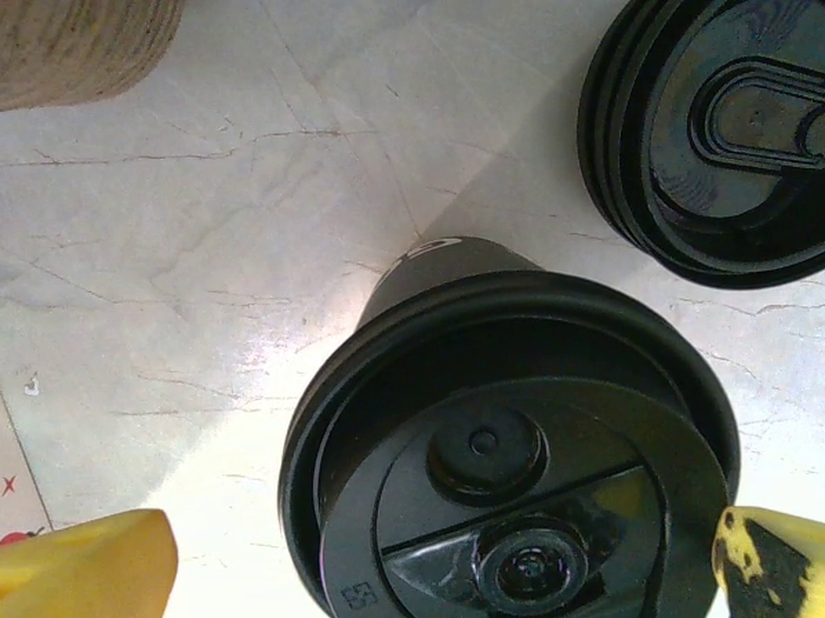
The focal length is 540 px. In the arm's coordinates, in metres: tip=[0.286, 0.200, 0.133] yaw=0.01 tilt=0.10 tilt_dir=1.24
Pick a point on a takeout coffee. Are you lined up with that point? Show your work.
Takeout coffee: at (511, 471)
Spot straight below the gripper: (443, 531)
Error right in the image ≈ 0.012 m
Error up in the image ≈ 0.009 m
Image right, in the arm's axes = (cos(yaw), sin(yaw)) = (cos(0.01), sin(0.01)) = (1.000, 0.010)
Image up, in the arm's axes = (-sin(yaw), cos(yaw)) = (-0.010, 1.000)
Move = error right × image right + error up × image up = 0.012 × (1.000, 0.010) + 0.009 × (-0.010, 1.000) = (0.012, 0.009) m
Target = tip + move = (0.286, 0.200) + (0.012, 0.009) = (0.298, 0.209) m
Length of the move = √(0.012² + 0.009²) = 0.015 m
Lined up (within 0.02 m)? 0.015 < 0.02, so yes
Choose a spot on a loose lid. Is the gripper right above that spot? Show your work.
Loose lid: at (751, 131)
Spot straight below the gripper: (443, 531)
Error right in the image ≈ 0.092 m
Error up in the image ≈ 0.063 m
Image right, in the arm's axes = (cos(yaw), sin(yaw)) = (cos(0.01), sin(0.01)) = (1.000, 0.010)
Image up, in the arm's axes = (-sin(yaw), cos(yaw)) = (-0.010, 1.000)
Move = error right × image right + error up × image up = 0.092 × (1.000, 0.010) + 0.063 × (-0.010, 1.000) = (0.091, 0.064) m
Target = tip + move = (0.286, 0.200) + (0.091, 0.064) = (0.377, 0.264) m
Length of the move = √(0.091² + 0.064²) = 0.111 m
Lined up (within 0.02 m)? 0.111 ≥ 0.02, so no
